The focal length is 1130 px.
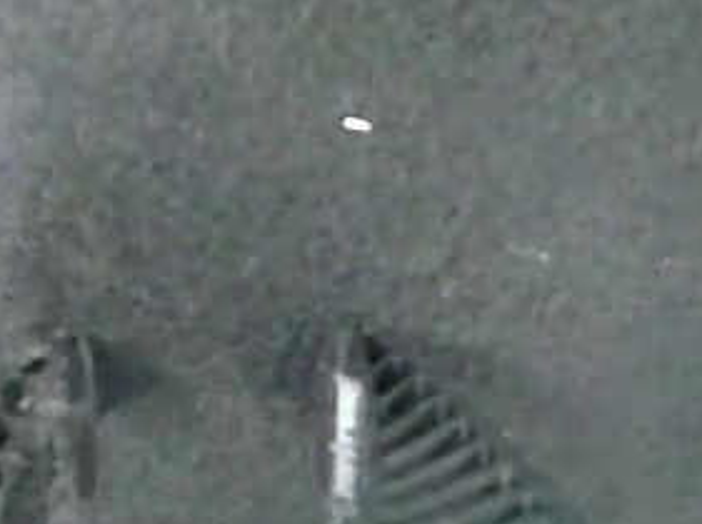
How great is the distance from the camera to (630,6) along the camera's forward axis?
0.114 meters

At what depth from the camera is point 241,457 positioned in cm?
12.5

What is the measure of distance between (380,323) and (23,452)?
4.0cm

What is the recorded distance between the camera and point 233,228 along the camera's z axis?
114 millimetres

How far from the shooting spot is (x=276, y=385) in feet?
0.402

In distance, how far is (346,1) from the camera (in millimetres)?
108

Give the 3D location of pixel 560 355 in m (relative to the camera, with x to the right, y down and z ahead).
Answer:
(0.022, 0.010, 0.128)

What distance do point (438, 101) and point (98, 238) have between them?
0.119 feet

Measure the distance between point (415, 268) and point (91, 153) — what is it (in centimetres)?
3.6

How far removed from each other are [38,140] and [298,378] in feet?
0.124

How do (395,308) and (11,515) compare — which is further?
(395,308)

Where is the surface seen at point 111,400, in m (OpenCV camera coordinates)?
(-0.025, 0.015, 0.119)

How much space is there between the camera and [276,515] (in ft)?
0.423

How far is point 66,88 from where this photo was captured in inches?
4.14

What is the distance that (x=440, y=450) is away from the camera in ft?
0.352

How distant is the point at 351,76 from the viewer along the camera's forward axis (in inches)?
4.36

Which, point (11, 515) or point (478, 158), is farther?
point (478, 158)

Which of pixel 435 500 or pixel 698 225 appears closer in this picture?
pixel 435 500

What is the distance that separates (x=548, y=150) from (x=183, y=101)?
37mm

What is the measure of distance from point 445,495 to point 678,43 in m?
0.050

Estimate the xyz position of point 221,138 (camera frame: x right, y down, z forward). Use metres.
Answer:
(-0.013, -0.012, 0.110)
